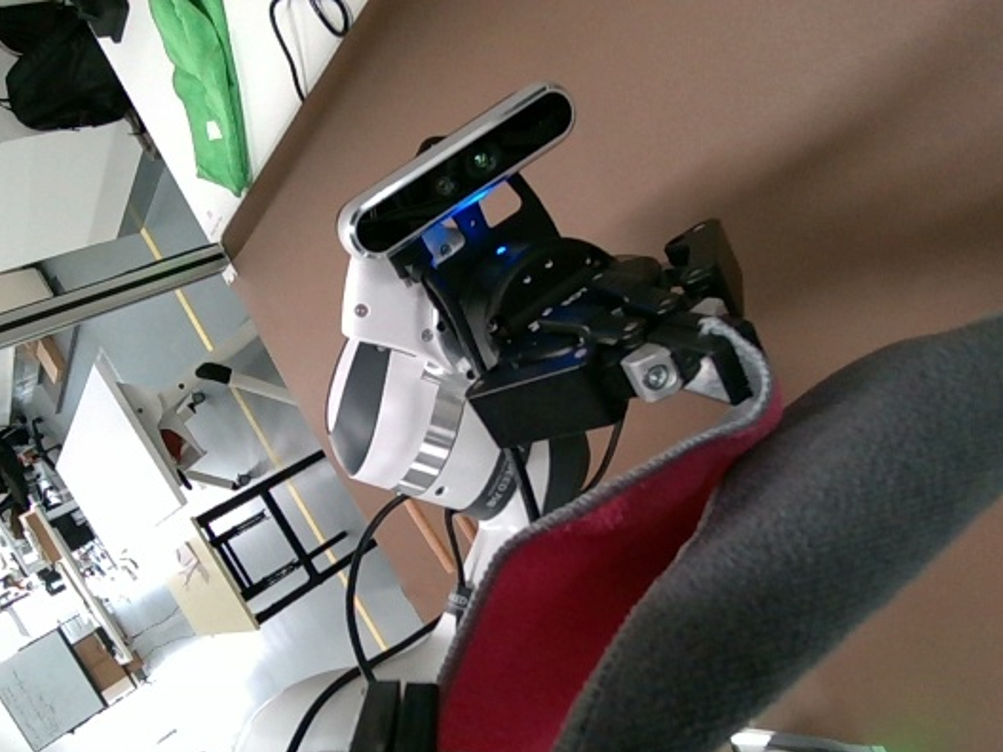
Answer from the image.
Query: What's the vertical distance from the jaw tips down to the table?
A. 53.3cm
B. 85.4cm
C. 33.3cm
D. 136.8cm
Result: A
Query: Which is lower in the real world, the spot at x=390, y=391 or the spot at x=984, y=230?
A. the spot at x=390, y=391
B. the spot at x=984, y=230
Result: B
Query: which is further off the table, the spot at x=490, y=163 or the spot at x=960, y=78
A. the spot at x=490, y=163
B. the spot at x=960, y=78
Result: A
